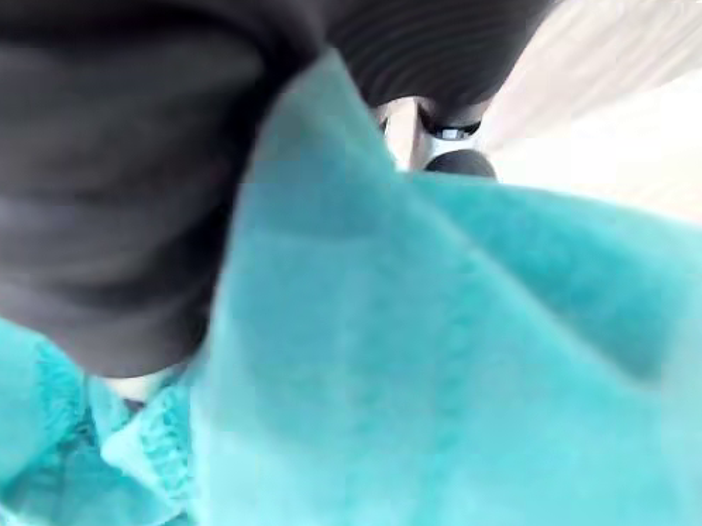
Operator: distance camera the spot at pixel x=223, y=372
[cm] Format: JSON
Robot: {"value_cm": 5.9}
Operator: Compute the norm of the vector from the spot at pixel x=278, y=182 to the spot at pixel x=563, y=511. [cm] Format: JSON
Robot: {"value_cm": 5.5}
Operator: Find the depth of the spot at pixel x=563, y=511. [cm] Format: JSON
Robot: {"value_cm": 5.3}
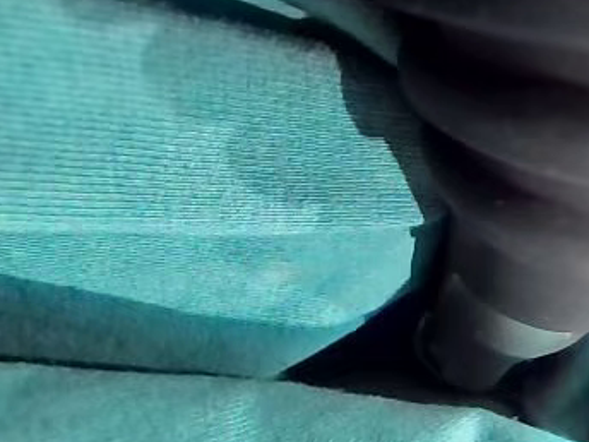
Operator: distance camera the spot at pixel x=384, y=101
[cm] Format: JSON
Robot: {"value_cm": 6.5}
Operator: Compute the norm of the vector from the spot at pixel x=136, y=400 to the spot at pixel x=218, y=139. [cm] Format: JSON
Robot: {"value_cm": 3.4}
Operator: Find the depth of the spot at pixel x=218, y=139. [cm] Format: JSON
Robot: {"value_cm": 6.0}
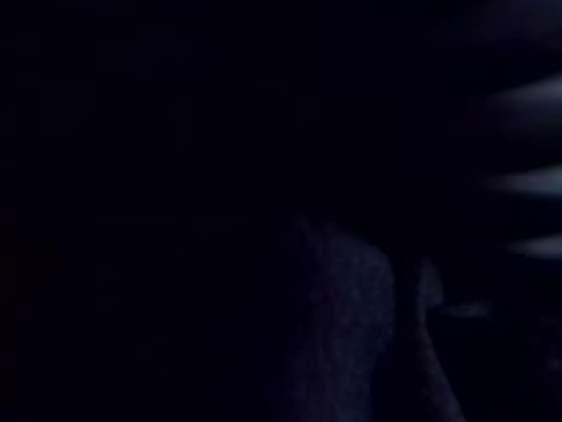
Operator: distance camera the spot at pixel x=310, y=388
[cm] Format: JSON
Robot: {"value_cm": 4.8}
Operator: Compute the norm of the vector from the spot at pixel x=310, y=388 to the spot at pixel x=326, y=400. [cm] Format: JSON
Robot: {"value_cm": 0.3}
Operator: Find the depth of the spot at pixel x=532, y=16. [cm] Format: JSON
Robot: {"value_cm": 8.4}
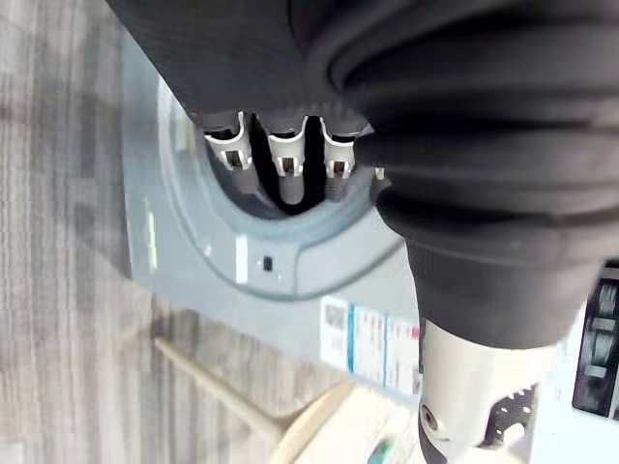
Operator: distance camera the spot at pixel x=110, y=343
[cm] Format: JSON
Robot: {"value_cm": 60.7}
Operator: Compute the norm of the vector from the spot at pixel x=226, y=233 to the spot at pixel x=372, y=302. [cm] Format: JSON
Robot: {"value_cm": 22.2}
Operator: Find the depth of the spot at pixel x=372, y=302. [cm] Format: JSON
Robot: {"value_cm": 24.7}
